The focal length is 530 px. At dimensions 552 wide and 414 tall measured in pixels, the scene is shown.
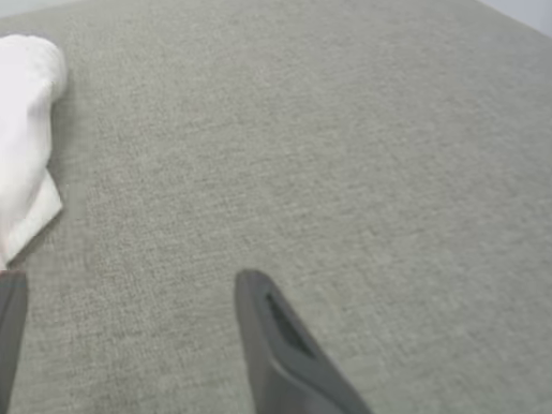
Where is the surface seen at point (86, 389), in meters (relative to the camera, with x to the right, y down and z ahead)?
(-0.051, 0.050, 0.134)

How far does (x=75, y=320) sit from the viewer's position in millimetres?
150

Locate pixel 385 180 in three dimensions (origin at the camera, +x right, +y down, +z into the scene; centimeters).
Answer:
(3.8, -0.9, 21.2)

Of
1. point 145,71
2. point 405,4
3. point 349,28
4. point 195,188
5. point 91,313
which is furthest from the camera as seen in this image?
point 405,4

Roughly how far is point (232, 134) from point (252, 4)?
145 mm

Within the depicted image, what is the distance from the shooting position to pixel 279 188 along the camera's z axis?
204 mm

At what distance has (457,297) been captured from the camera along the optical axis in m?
0.174

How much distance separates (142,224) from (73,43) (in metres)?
0.168

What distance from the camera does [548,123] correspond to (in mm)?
250

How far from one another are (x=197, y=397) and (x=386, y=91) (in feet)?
0.562

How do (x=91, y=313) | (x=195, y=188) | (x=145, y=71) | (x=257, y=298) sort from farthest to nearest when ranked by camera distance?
(x=145, y=71)
(x=195, y=188)
(x=91, y=313)
(x=257, y=298)

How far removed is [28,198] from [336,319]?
10.9 cm

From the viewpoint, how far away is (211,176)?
8.09 inches

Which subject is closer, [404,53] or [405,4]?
[404,53]

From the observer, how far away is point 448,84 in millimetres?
269

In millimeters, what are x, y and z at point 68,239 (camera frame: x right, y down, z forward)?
(-72, 11, 173)

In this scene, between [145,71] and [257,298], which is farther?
[145,71]

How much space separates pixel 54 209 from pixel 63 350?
5.7cm

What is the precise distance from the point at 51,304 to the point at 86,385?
0.032 m

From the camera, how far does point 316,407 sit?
0.267 ft

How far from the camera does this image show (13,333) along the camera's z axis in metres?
0.083

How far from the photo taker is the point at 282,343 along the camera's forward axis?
0.092 m

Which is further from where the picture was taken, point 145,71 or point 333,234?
point 145,71
